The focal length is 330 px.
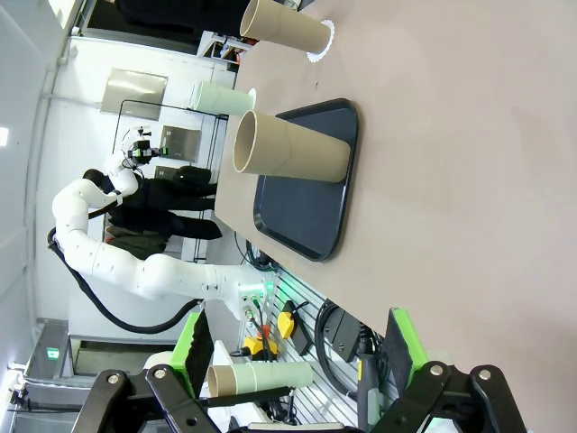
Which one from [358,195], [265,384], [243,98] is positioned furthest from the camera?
[243,98]

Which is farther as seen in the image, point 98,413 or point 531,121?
point 531,121

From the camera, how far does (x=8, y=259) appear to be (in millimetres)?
2658

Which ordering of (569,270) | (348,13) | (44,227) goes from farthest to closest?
1. (44,227)
2. (348,13)
3. (569,270)

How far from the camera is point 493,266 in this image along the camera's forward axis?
0.873 ft

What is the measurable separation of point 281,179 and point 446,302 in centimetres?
44.5

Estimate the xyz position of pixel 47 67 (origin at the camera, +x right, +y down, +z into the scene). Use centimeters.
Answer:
(-285.6, -186.0, 273.9)

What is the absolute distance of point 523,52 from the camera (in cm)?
23.1

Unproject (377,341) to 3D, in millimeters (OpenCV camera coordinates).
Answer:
(164, 219, 578)

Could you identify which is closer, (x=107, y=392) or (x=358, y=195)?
(x=107, y=392)

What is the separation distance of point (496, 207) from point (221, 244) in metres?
3.933

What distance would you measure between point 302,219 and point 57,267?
14.289 feet

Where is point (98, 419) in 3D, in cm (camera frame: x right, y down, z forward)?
(-5.5, 5.5, 7.0)

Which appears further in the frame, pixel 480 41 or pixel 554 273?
pixel 480 41

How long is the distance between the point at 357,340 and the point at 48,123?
4.364 m

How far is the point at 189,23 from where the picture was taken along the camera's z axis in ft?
6.668

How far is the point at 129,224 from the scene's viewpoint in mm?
3558

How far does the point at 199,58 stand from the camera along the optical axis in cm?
383.4

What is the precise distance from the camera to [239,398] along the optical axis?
0.630 m

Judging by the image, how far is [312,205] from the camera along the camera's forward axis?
56.1 centimetres

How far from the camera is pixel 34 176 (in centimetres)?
316.6

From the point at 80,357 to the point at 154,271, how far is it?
4181mm

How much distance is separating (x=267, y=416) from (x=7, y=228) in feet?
11.500
